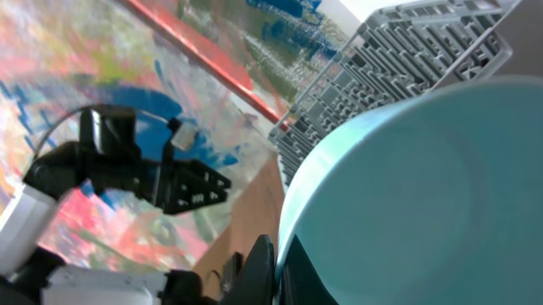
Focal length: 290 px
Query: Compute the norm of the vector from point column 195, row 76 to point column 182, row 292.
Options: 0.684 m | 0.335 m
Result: 0.684 m
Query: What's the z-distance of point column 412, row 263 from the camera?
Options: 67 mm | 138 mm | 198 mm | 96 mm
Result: 138 mm
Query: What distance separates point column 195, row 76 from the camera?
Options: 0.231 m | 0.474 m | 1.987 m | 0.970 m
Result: 0.970 m
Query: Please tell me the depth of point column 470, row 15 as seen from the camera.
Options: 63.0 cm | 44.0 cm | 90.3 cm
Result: 44.0 cm
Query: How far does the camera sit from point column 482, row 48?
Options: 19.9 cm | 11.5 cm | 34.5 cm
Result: 34.5 cm
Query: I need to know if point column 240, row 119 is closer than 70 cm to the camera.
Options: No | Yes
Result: No
